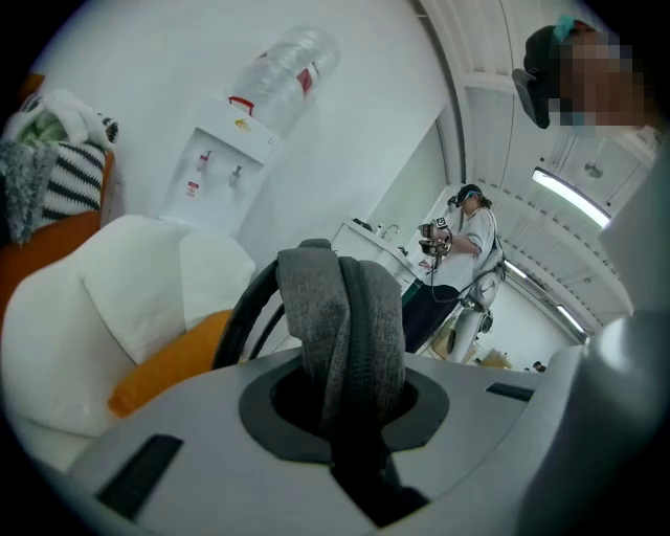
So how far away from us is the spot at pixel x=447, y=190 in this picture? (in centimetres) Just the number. 236.1
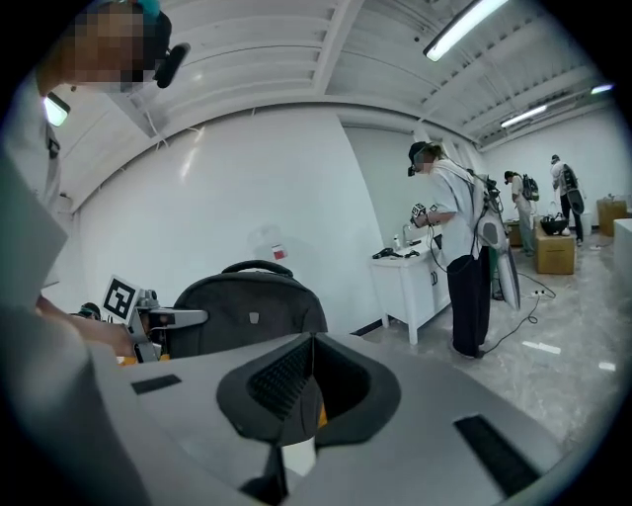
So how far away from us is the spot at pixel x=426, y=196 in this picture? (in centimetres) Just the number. 188.5
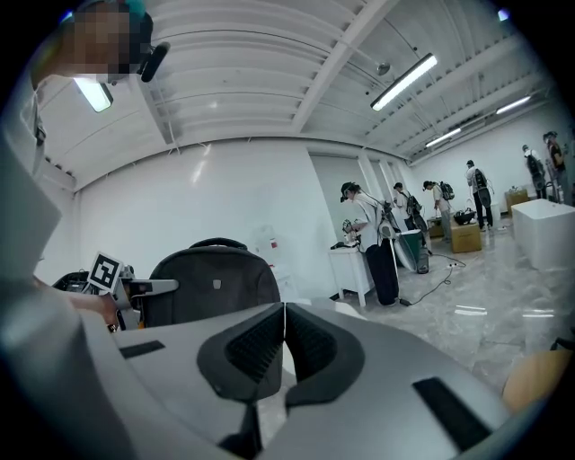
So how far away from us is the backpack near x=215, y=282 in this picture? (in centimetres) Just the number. 27.6
